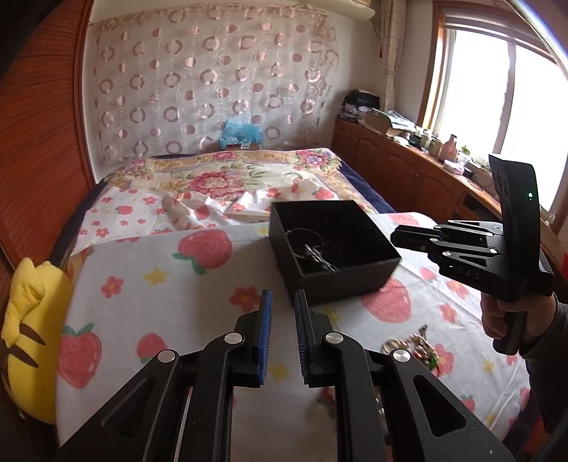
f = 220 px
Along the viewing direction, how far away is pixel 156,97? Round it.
1.3 m

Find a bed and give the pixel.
149,295

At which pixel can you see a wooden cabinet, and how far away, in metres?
408,167, 1.3 m

